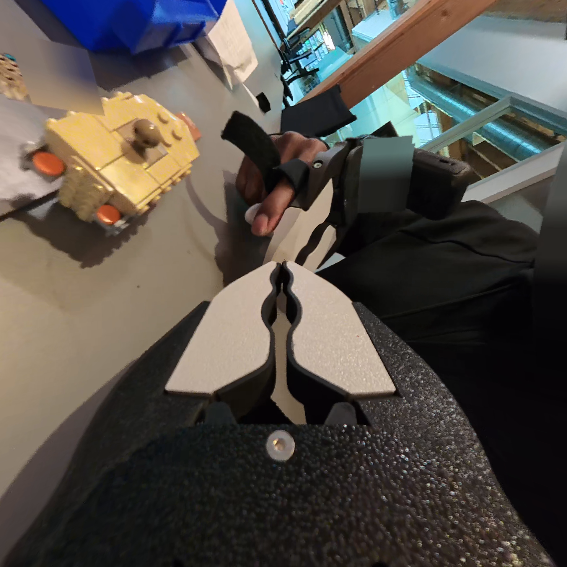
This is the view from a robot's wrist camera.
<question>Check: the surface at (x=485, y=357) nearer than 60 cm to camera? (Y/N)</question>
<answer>Y</answer>
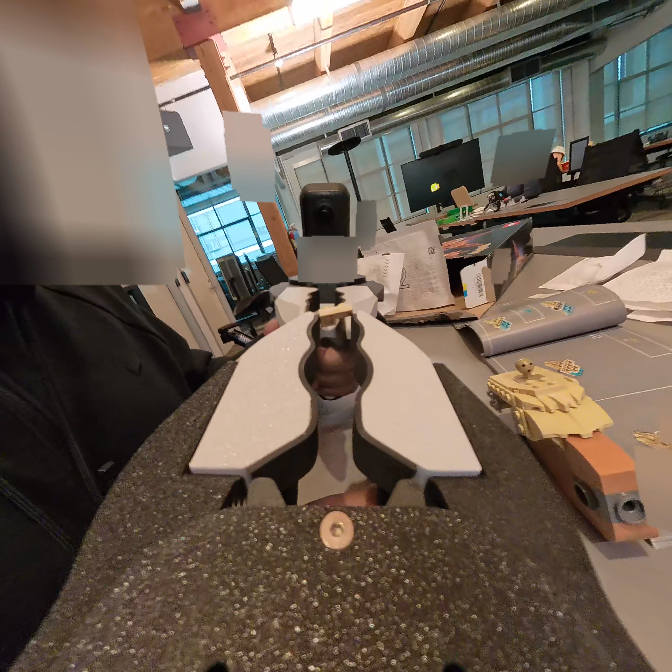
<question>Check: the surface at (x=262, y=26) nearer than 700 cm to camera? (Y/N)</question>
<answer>Y</answer>
